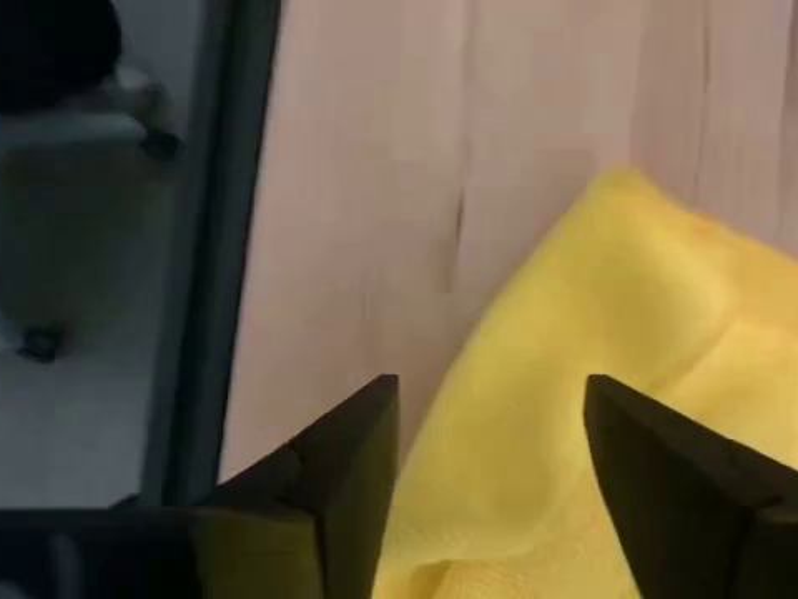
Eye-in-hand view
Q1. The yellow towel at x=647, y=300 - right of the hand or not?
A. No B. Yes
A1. B

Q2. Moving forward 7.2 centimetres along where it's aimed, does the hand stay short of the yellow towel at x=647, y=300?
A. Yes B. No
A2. B

